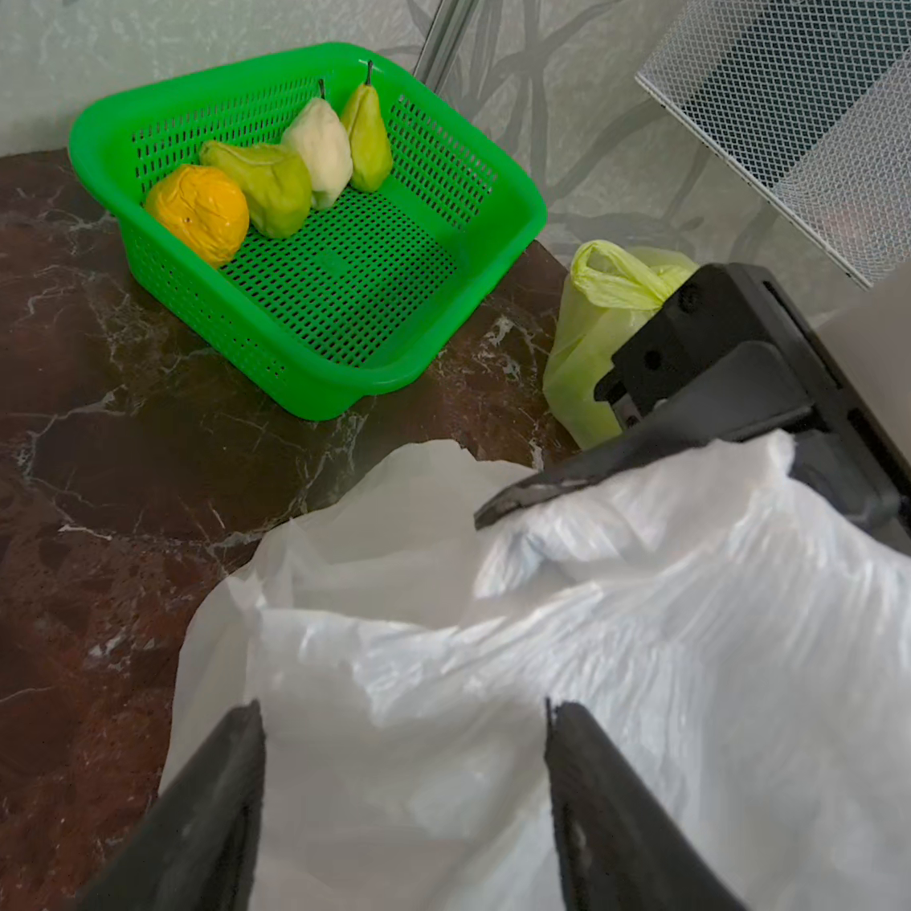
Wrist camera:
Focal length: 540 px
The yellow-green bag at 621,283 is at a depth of forty-three centimetres.
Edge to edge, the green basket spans twenty-seven centimetres.
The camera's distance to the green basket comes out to forty-seven centimetres.
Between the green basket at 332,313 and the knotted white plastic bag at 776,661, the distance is forty-one centimetres.
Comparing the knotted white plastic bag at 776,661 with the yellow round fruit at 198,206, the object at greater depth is the yellow round fruit.
